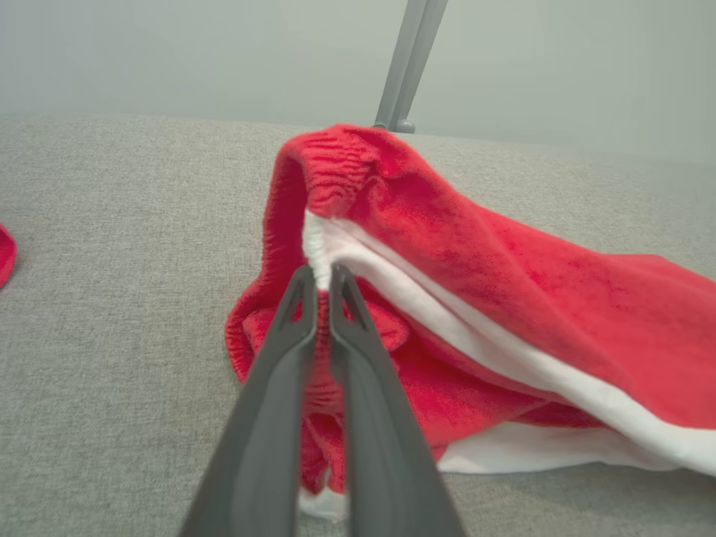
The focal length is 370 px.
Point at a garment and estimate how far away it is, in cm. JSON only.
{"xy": [581, 356], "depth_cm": 10.9}
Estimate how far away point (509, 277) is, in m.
0.102
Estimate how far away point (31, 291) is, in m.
0.175
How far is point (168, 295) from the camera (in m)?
0.184
